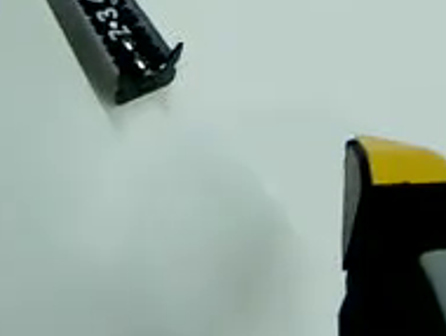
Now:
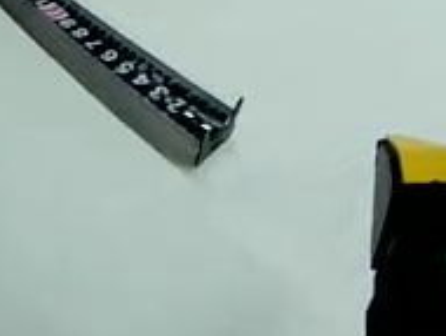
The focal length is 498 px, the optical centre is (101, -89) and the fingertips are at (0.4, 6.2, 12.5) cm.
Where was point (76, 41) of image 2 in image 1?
out of view
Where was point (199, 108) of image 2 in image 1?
[139, 42]
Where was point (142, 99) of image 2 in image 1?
[85, 19]
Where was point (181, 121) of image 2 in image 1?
[115, 50]
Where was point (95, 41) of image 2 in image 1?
out of view
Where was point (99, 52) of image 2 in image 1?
out of view
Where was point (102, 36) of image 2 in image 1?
out of view
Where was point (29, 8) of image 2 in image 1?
out of view
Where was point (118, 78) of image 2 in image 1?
out of view
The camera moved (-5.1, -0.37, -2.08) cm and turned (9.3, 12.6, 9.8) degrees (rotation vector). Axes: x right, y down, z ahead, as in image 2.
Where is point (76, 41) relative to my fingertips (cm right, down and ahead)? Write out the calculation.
Match in image 1: out of view, so can't triangulate
Depth by eye ≈ 21.9 cm
Right of the camera = (x - centre x) × depth / focal length = (76 - 101) × 21.9 / 498 = -1.1 cm
Down from the camera = (y - centre y) × depth / focal length = (41 - (-89)) × 21.9 / 498 = 5.7 cm
Offset = (right, down, depth) - fingertips = (-1.1, 5.7, 21.9) - (0.4, 6.2, 12.5) = (-1.5, -0.5, 9.4) cm
Between the fingers? no
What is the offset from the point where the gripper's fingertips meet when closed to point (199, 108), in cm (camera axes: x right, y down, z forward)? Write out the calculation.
Match in image 1: (139, 42)
Lens distortion: large, but it mostly cancels out here
Without the rotation = (139, 42) rotated by (-9.3, -12.6, -9.8) degrees = (59, 134)
Disparity in x = 59 - 199 = -140 px
Pixels from centre = 59 - 101 = -42 px
Depth = (focal length × move right - pixels from centre × move ahead) / disparity = (498 × (-5.1) - (-42) × (-2.08)) / (-140) = (-2539.8 - 87.36) / (-140) = -2627.16 / (-140) = 18.8 cm
Right of the camera ≈ 4.0 cm
Down from the camera ≈ 8.0 cm
Offset = (right, down, depth) - fingertips = (4.0, 8.0, 18.8) - (0.4, 6.2, 12.5) = (3.6, 1.8, 6.3) cm
Between the fingers? no
